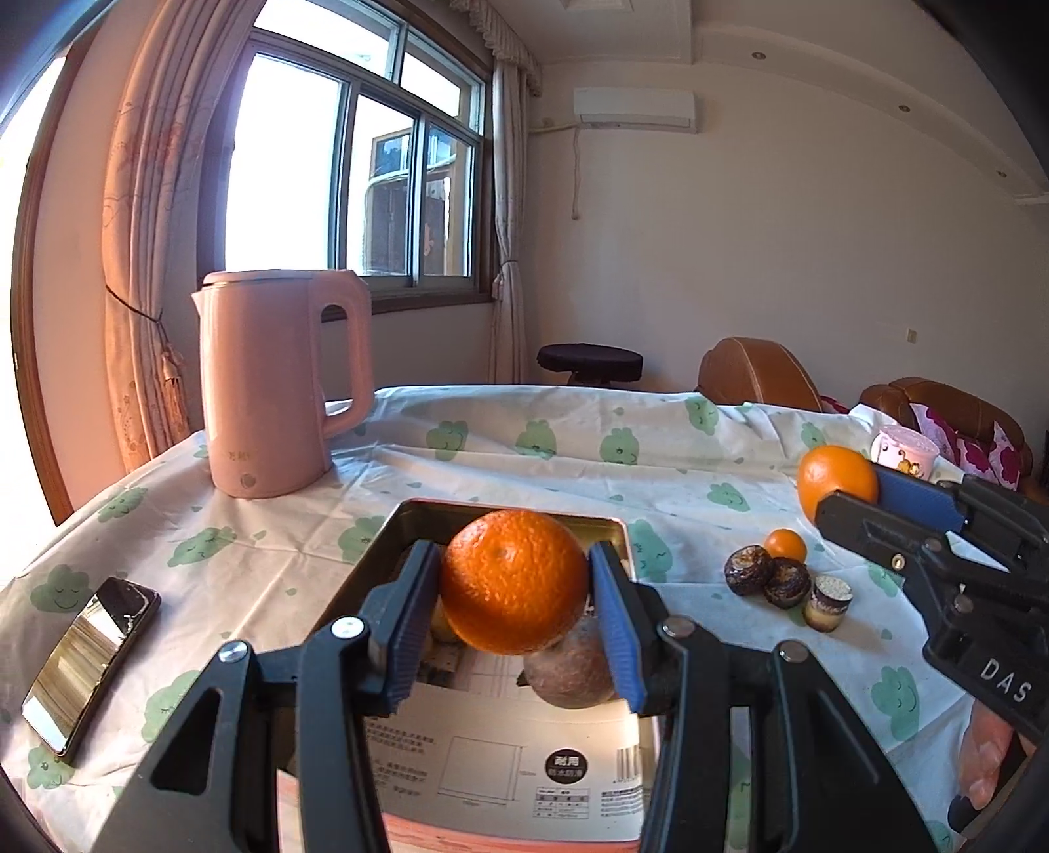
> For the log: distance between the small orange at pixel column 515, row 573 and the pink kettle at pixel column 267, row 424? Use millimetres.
approx 320 mm
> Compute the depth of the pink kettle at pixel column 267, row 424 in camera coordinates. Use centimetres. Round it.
Close to 32 cm.
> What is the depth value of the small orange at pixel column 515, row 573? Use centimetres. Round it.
I'd estimate 10 cm.
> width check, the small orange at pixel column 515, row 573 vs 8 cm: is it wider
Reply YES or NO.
NO.
